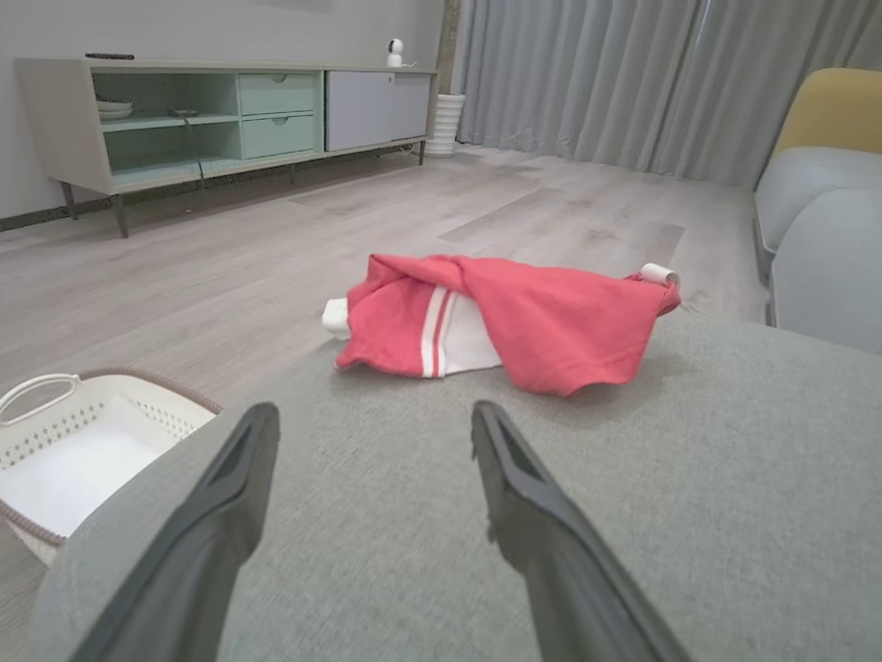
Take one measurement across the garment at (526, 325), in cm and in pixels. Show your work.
True size ≈ 17.9 cm
Edges: (348, 317), (650, 332)
Size in pixels = sqrt((650 - 348)^2 + (332 - 317)^2) = 302 px
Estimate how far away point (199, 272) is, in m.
1.40
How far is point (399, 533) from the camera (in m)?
0.21
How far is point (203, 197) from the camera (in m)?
2.03
